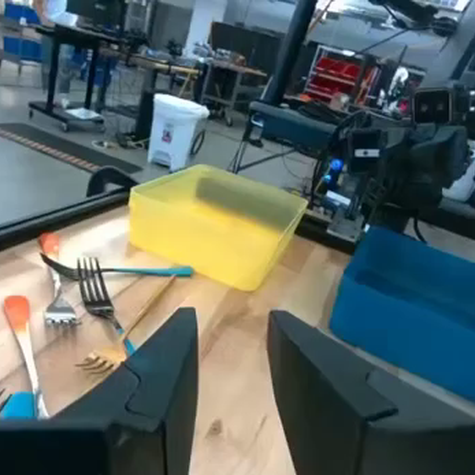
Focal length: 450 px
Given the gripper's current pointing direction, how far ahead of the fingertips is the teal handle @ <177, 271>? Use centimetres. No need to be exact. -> about 36cm
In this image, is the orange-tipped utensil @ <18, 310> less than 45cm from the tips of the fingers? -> yes
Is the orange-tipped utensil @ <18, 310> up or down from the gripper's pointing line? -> down
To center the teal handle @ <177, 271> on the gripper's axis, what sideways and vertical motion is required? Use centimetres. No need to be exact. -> left by 3cm; down by 13cm
